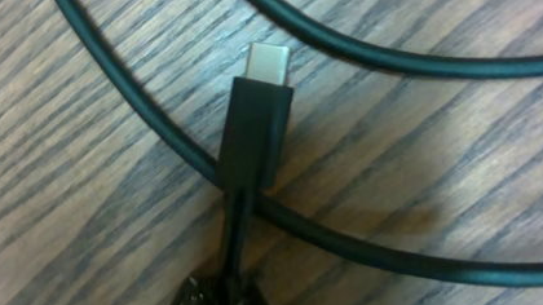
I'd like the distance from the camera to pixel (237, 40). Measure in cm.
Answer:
It's about 9.7 cm away.
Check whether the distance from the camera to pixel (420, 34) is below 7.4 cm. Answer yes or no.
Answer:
no
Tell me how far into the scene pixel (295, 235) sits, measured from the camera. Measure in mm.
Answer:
Estimated at 96 mm.
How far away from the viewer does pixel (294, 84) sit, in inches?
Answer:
The camera is 3.8 in from pixel (294, 84).
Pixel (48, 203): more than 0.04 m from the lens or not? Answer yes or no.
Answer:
yes
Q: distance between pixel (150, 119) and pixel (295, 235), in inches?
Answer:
Looks like 1.7 in.
